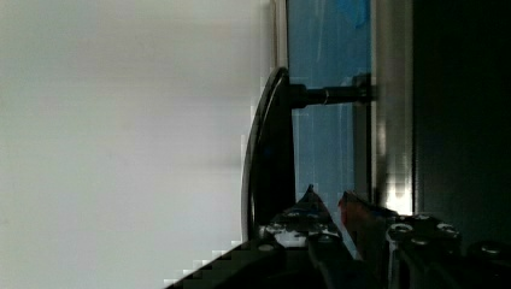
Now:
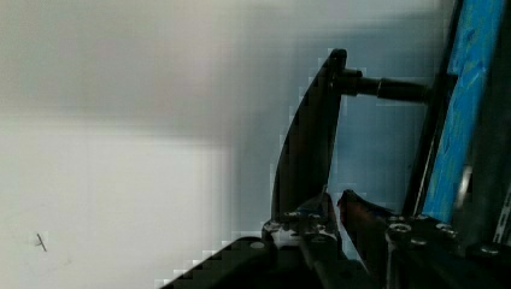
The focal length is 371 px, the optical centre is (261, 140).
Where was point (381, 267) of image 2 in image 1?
on the gripper
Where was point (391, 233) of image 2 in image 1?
on the gripper
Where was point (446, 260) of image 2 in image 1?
on the gripper
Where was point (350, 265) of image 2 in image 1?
on the gripper
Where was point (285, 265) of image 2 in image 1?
on the gripper
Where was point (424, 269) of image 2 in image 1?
on the gripper
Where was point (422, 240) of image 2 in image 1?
on the gripper
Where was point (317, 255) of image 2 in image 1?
on the gripper
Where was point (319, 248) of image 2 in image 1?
on the gripper
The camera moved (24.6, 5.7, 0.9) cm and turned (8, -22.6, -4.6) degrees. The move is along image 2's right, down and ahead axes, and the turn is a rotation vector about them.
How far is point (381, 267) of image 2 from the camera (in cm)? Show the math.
Same point in image 1: it moves with the camera, so can't triangulate
Estimated depth ≈ 12.5 cm
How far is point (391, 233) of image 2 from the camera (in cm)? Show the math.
Same point in image 1: it moves with the camera, so can't triangulate
Estimated depth ≈ 12.4 cm
